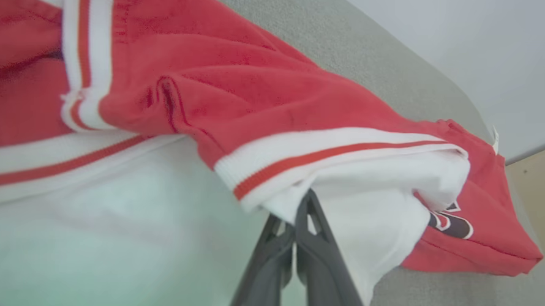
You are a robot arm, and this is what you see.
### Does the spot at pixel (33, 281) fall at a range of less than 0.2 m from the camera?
yes

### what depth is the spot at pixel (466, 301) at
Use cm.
24.6 cm

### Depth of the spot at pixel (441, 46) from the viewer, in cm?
65.8 cm

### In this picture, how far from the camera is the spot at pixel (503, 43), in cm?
65.2 cm

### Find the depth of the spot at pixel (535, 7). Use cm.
58.4 cm

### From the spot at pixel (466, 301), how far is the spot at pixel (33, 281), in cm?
31.4 cm

